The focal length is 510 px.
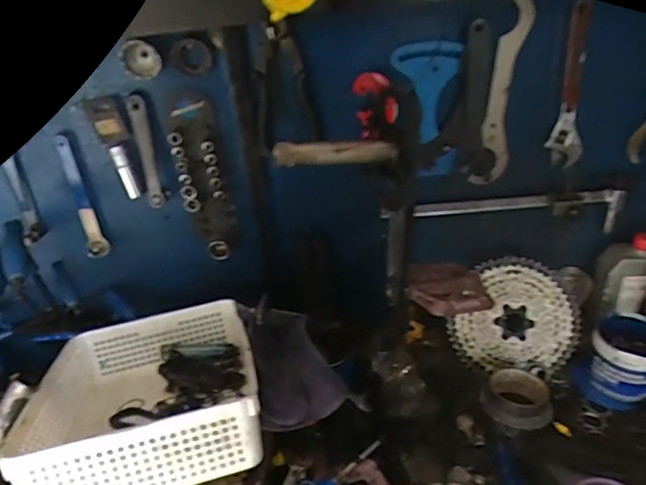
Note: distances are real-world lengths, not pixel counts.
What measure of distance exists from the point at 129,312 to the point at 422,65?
600 mm

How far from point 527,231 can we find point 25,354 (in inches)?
35.51

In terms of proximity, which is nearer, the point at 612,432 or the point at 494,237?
the point at 612,432

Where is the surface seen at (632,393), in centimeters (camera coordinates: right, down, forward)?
(45.8, 22.3, 74.4)

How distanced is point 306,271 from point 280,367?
0.21m

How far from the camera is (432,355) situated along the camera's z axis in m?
0.86

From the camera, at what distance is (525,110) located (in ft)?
2.39

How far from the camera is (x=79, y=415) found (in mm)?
655

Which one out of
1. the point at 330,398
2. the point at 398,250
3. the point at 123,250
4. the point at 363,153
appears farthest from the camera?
the point at 123,250

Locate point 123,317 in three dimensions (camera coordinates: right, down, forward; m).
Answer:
(-0.330, 0.124, 0.845)

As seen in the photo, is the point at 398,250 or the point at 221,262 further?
the point at 221,262

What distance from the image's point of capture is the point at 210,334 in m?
0.81

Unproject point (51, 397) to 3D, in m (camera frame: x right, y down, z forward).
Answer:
(-0.325, 0.185, 0.613)

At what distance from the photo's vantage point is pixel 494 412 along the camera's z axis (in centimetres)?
73.1

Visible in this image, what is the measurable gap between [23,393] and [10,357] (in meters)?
0.39

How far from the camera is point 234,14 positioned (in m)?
0.47

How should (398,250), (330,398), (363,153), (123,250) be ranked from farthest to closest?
1. (123,250)
2. (330,398)
3. (398,250)
4. (363,153)

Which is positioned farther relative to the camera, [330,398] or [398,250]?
[330,398]

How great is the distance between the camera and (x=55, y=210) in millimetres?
790

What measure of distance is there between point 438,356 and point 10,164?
28.85 inches

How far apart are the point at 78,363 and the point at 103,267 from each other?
0.15 m

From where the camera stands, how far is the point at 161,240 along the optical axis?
2.659ft

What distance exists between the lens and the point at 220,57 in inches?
26.89
